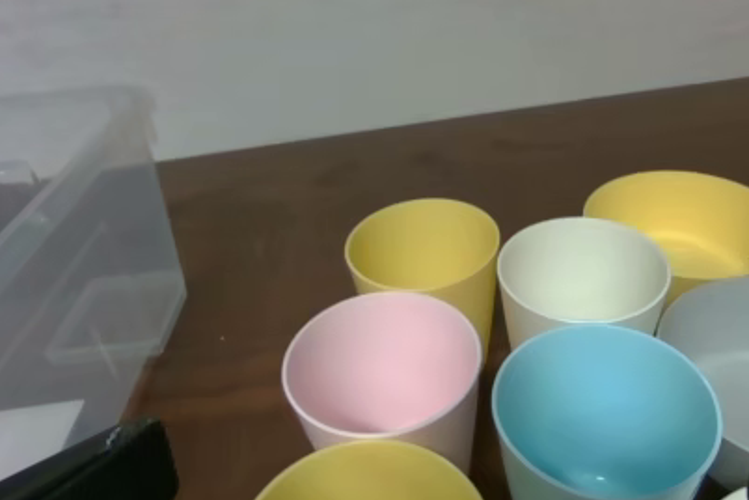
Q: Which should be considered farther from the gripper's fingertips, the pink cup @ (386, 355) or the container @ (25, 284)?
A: The container
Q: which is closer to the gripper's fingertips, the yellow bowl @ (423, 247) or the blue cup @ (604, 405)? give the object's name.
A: The blue cup
